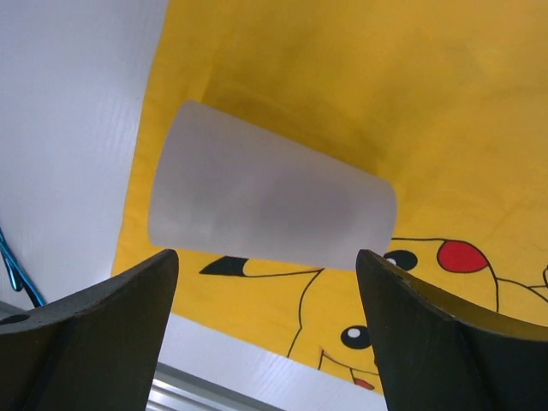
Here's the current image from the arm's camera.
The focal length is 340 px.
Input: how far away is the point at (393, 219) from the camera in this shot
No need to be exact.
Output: 19 cm
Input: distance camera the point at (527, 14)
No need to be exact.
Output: 18 cm
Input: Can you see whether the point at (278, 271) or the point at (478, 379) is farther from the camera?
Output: the point at (278, 271)
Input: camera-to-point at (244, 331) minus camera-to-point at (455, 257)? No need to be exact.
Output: 6 cm
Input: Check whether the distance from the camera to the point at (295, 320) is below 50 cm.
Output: yes
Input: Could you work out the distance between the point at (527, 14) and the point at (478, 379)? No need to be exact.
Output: 20 cm
